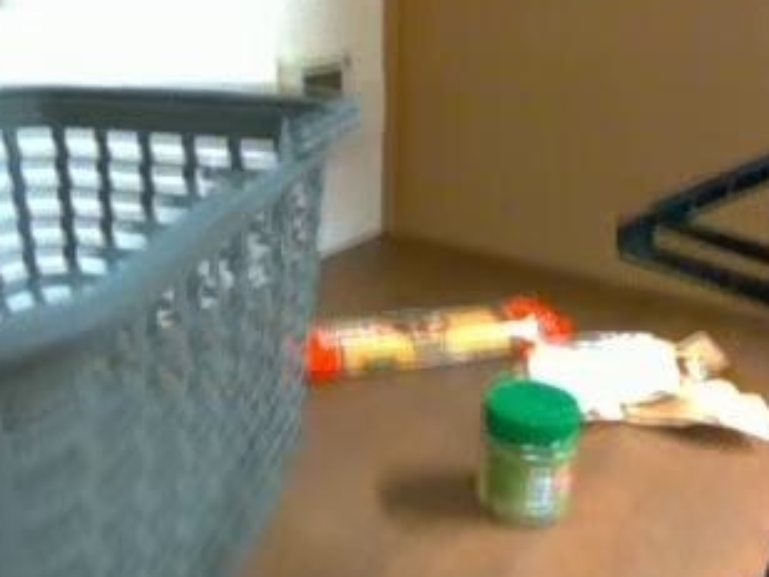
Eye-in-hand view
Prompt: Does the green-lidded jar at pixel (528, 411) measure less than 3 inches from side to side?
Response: yes

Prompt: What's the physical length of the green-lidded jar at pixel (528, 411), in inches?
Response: about 4 inches

